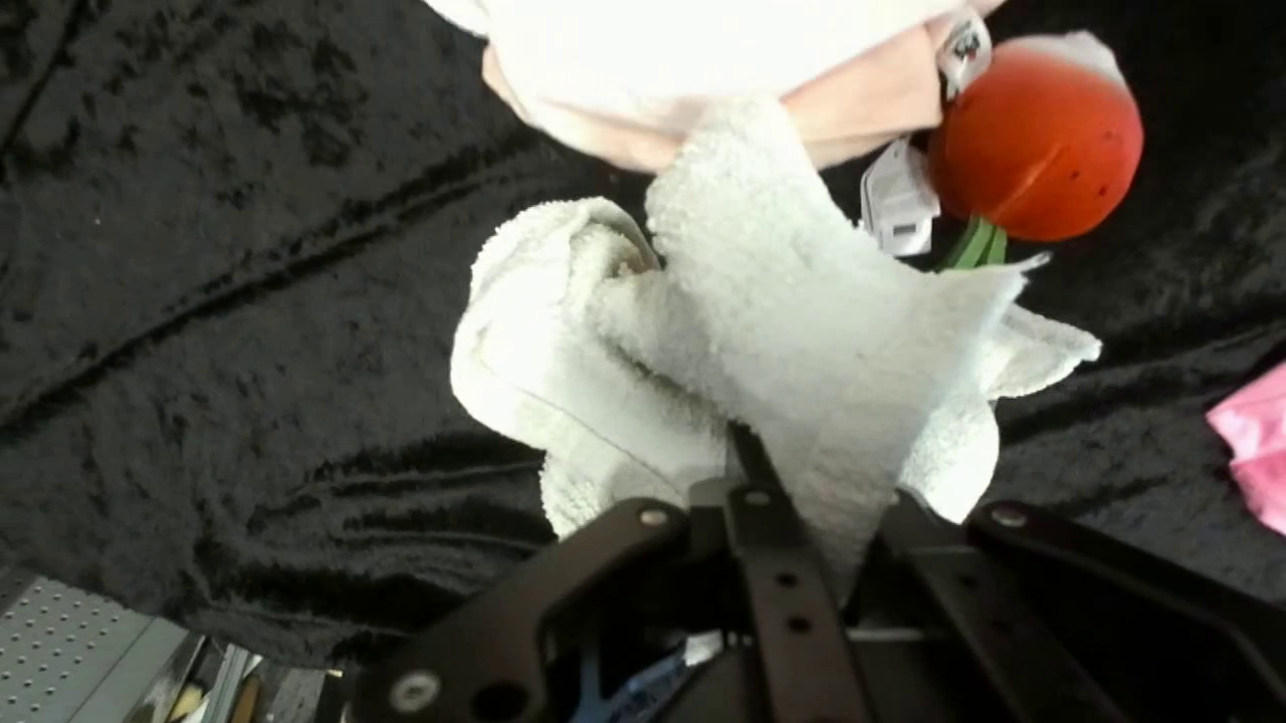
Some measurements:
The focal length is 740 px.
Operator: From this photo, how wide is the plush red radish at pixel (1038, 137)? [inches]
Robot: I'd estimate 2.9 inches.
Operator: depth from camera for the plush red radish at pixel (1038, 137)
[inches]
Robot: The plush red radish at pixel (1038, 137) sits about 10.7 inches away.
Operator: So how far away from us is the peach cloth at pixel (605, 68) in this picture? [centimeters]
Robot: Depth: 25.0 centimeters.
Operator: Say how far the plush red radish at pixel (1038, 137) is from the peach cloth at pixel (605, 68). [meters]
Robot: They're about 0.161 meters apart.
